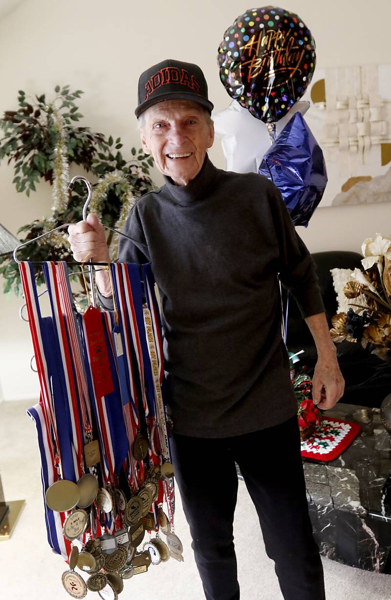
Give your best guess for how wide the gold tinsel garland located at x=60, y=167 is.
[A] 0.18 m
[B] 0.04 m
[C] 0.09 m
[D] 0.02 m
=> C
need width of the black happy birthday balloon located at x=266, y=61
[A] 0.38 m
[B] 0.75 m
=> A
